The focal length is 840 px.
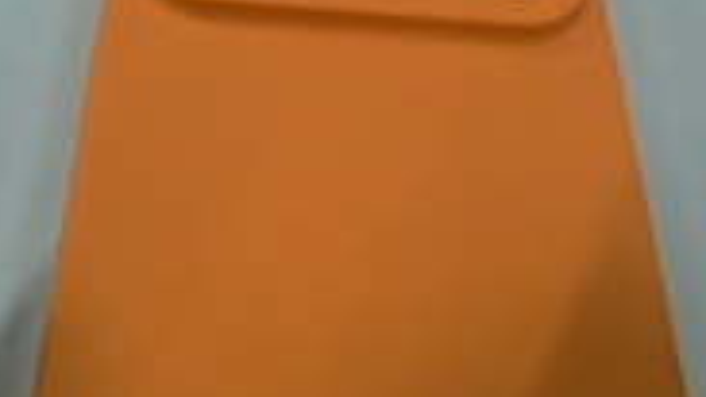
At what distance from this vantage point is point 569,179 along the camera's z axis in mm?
110

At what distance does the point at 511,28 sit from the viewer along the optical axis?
12.0cm

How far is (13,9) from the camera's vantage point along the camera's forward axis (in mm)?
125

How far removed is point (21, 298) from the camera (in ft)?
0.337

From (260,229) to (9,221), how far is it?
0.035m

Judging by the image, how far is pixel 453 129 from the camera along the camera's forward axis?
0.111 metres

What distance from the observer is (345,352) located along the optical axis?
9.4 centimetres

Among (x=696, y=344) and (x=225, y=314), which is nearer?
(x=225, y=314)

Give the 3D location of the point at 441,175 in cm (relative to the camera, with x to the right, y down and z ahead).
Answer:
(1.1, -0.3, 10.7)

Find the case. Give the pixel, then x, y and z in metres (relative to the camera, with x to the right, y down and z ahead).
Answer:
(345, 317), at (-0.001, 0.014, 0.096)

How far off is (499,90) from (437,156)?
1.4cm

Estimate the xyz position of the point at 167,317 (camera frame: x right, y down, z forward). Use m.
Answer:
(-0.021, 0.013, 0.092)

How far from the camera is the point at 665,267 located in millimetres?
119

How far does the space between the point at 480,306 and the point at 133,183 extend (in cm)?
4.4

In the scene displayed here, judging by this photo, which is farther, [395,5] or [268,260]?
[395,5]

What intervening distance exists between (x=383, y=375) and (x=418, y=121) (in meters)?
0.035

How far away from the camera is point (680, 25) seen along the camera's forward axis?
14.3cm
